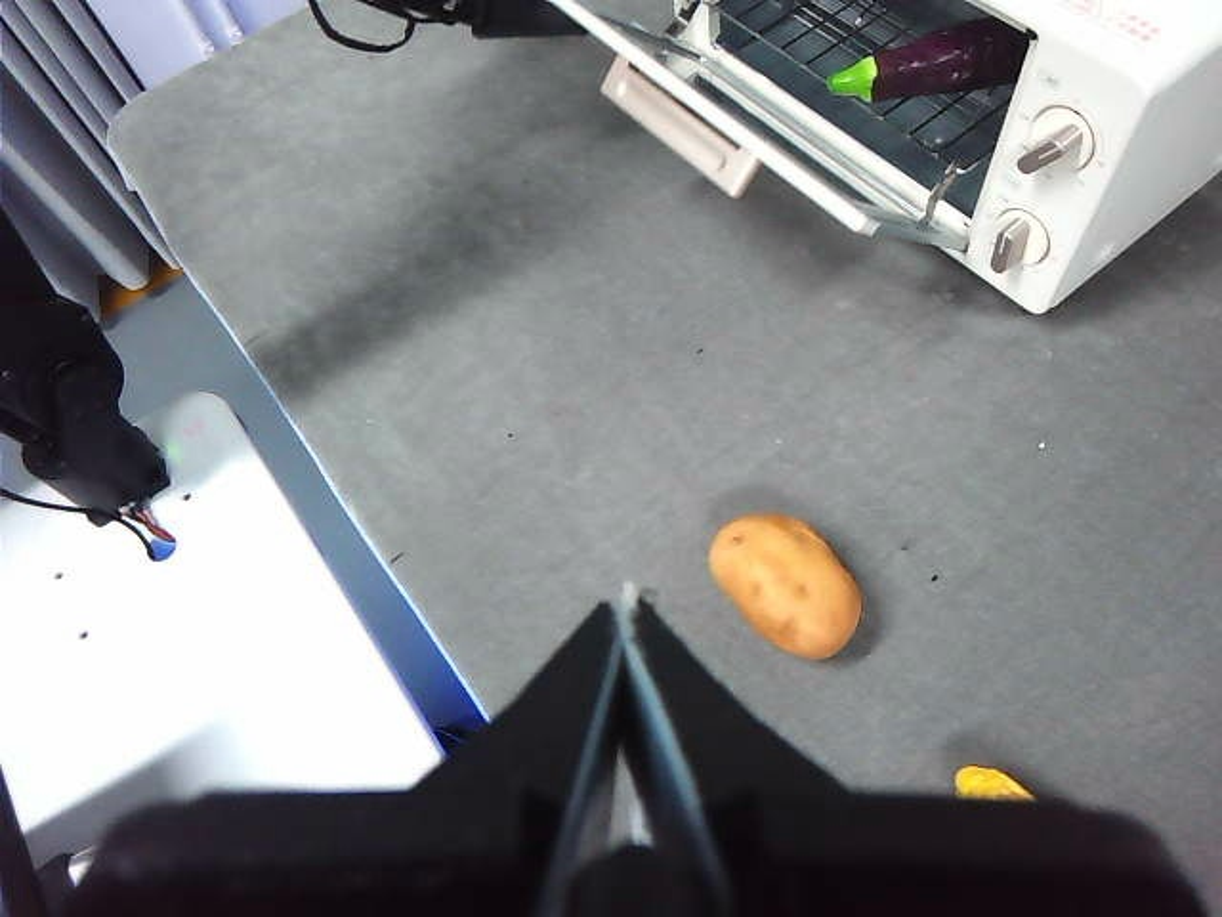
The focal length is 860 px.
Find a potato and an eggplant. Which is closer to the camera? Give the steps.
Potato: pixel (778, 572), depth ~ 46.1 cm
Eggplant: pixel (982, 52), depth ~ 51.5 cm
Comparison: 46.1 < 51.5
Closer: potato
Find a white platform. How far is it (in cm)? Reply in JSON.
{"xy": [218, 667], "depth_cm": 51.6}
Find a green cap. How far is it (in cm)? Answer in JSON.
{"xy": [854, 81], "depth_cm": 55.2}
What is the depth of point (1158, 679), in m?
0.467
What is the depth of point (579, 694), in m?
0.098
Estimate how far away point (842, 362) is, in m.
0.581
